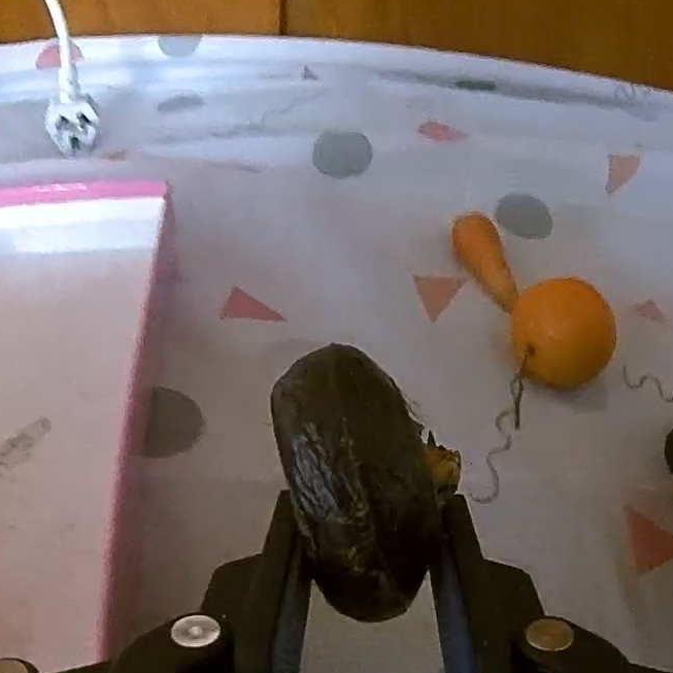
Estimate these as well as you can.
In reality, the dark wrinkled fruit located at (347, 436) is 2.2 cm wide.
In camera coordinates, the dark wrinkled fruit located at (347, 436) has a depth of 9.7 cm.
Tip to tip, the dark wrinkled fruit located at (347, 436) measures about 4.7 cm.
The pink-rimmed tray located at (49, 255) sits 24.8 cm from the camera.
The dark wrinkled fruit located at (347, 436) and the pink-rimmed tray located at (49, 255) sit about 20.9 cm from each other.
